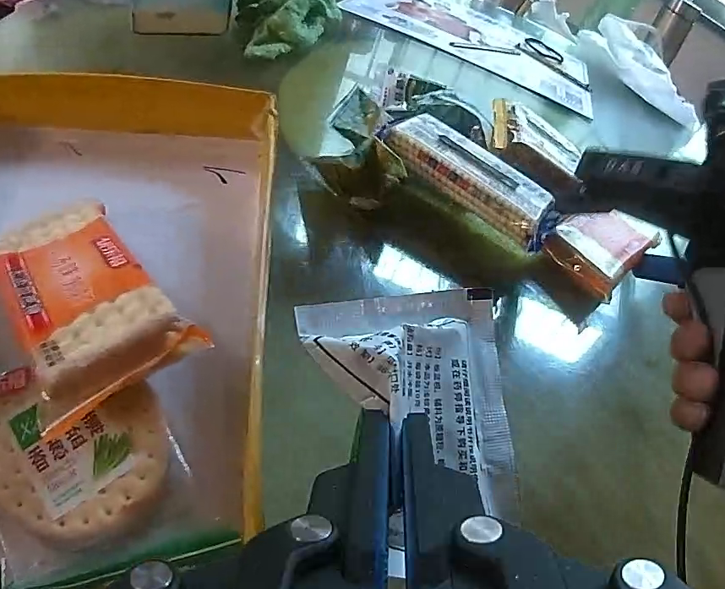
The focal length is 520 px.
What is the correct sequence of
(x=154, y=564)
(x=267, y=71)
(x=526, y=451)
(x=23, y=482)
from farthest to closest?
1. (x=267, y=71)
2. (x=526, y=451)
3. (x=23, y=482)
4. (x=154, y=564)

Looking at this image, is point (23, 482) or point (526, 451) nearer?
point (23, 482)

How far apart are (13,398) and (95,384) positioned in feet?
0.13

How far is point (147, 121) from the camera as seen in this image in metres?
0.26

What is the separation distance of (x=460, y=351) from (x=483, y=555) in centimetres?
8.1

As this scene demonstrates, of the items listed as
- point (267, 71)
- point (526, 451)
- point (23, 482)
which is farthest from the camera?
point (267, 71)

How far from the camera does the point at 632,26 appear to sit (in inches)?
25.39

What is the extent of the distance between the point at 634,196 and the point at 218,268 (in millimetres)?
186

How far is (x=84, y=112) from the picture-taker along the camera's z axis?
24.4cm

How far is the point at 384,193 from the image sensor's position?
0.31m

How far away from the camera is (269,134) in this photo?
0.24m

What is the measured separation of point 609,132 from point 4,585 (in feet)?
1.95

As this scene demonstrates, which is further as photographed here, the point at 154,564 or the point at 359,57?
the point at 359,57

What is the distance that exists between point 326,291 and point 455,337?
130 mm

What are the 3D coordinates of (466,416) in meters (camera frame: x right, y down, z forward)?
(0.027, 0.032, 0.134)

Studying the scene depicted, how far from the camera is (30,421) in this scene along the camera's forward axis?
146mm

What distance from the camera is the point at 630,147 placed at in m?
0.49

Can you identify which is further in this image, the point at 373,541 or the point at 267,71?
the point at 267,71

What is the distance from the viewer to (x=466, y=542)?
0.07 m

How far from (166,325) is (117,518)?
6.3cm

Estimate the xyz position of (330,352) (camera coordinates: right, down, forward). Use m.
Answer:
(-0.009, 0.016, 0.147)

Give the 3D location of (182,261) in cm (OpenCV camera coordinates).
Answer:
(-8.0, -1.4, 22.2)

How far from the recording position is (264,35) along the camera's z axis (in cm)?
38.2
